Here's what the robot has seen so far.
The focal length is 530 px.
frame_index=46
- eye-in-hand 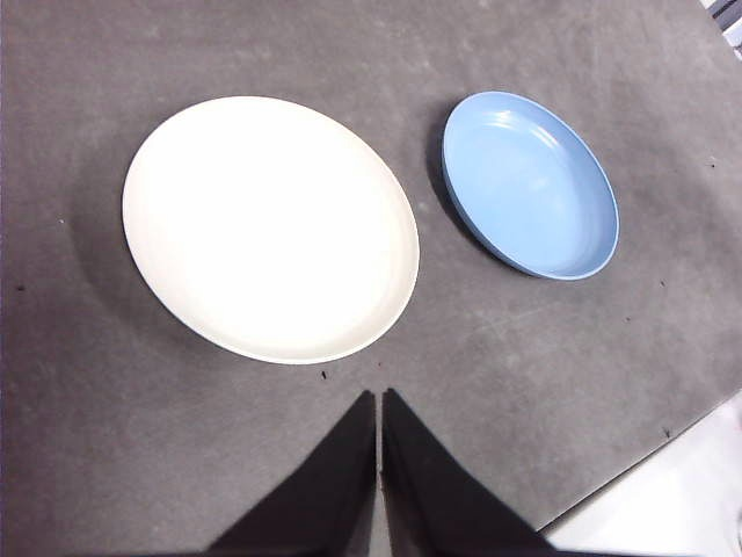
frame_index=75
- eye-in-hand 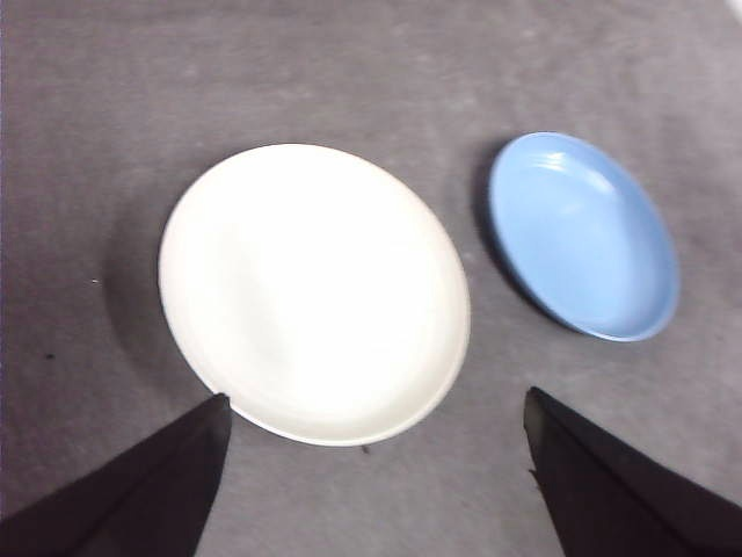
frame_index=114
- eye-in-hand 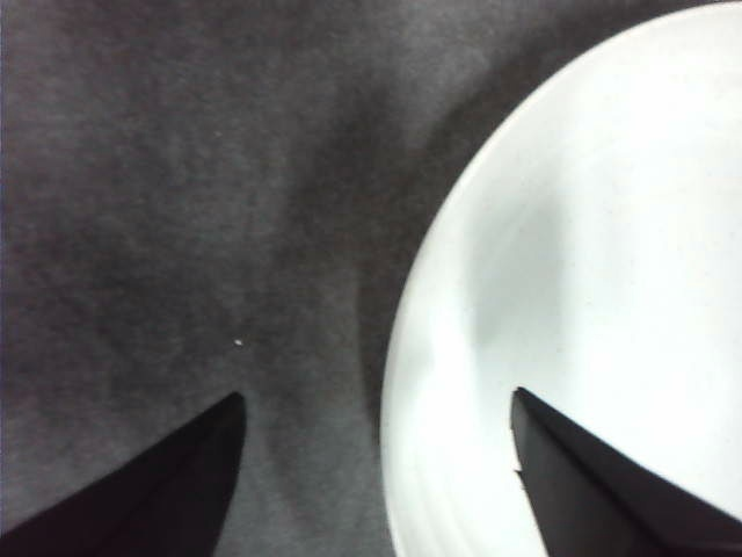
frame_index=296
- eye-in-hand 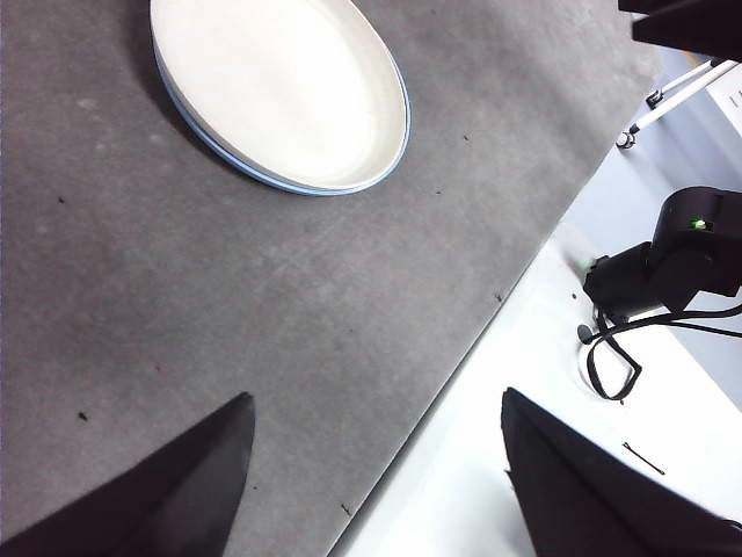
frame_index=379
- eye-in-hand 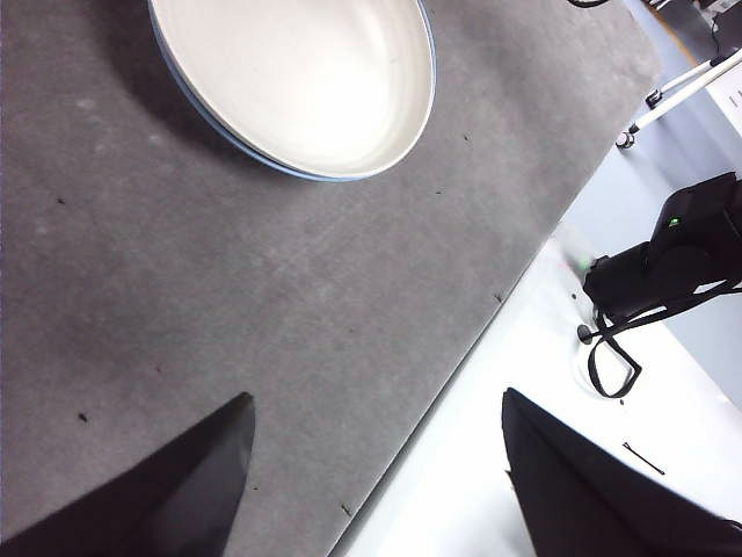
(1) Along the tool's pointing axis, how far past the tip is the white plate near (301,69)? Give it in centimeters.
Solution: About 32.5 centimeters.
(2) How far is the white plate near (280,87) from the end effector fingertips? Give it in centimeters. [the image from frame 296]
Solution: About 34.2 centimeters.
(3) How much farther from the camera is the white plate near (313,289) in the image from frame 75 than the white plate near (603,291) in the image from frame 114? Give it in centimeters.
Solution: 20.5 centimeters.
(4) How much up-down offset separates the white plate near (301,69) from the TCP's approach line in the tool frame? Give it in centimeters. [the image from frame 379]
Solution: 8.0 centimeters up.
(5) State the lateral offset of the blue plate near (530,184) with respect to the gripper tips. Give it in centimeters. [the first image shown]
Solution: 14.7 centimeters right.
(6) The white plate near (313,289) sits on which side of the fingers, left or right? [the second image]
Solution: Left.
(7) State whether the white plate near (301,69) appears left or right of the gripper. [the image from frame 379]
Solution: Left.
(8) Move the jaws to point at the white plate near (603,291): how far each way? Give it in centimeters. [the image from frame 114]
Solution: 6.0 centimeters right / 1.7 centimeters up.
